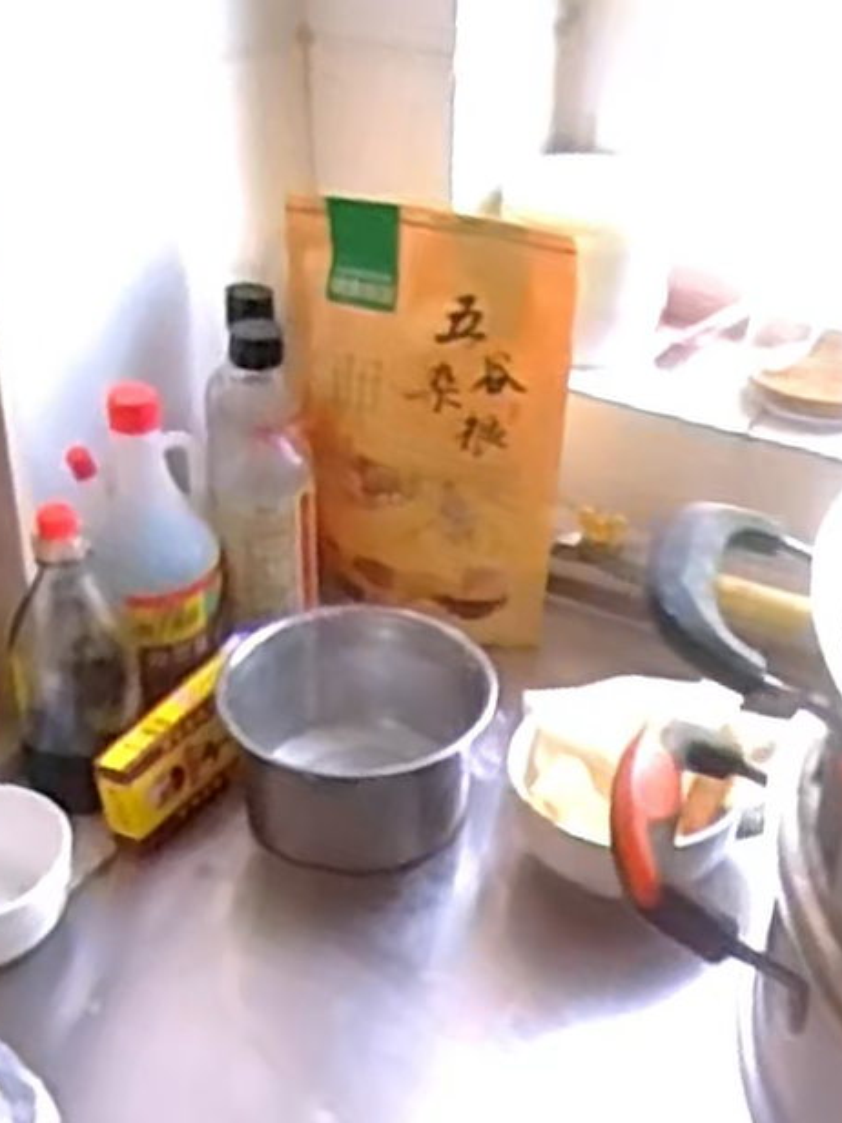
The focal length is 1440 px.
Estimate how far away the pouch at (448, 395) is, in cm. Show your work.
Edges: (474, 215), (477, 640)
Real span: about 27.6 cm
Span in the image = sqrt((477 - 474)^2 + (640 - 215)^2) = 425 px
Depth = focal length * real span / span in the image = 1440 * 27.6 / 425 = 93.5 cm
